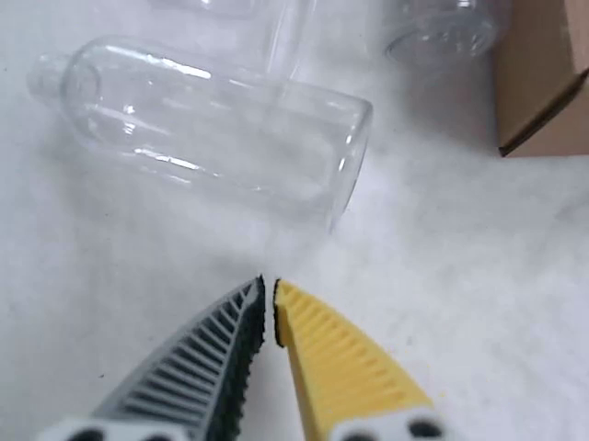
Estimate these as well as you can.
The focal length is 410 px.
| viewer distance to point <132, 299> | 16.3 cm |
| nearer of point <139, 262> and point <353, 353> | point <353, 353> |
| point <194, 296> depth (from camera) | 15.9 cm |
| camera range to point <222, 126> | 16.6 cm |
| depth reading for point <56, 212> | 17.3 cm |
